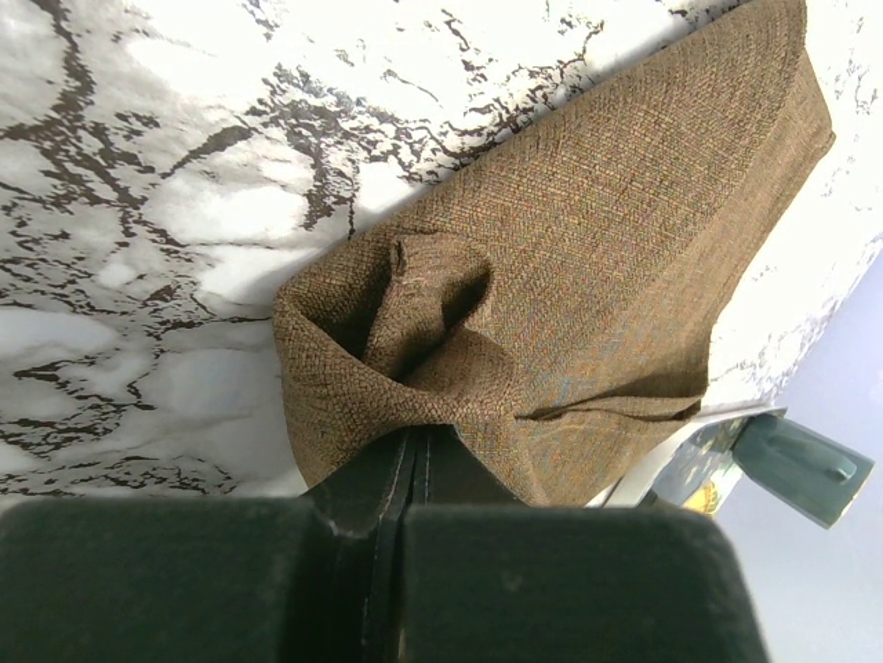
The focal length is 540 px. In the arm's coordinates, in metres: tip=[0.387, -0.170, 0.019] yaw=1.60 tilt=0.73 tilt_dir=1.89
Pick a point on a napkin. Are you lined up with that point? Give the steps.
Napkin: at (414, 401)
Spot straight below the gripper: (406, 392)
Offset right in the picture ≈ -0.016 m
Offset up in the picture ≈ 0.027 m
Picture right, in the arm's axes = (cos(yaw), sin(yaw)) = (cos(1.60), sin(1.60)) = (-0.029, 1.000)
Picture up, in the arm's axes = (-sin(yaw), cos(yaw)) = (-1.000, -0.029)
Move = offset right × picture right + offset up × picture up = -0.016 × (-0.029, 1.000) + 0.027 × (-1.000, -0.029) = (-0.027, -0.017) m
Goal = tip + move = (0.387, -0.170) + (-0.027, -0.017) = (0.360, -0.187) m
Length of the move = √((-0.027)² + (-0.017)²) = 0.032 m
Lined up (within 0.02 m)? 0.032 ≥ 0.02, so no
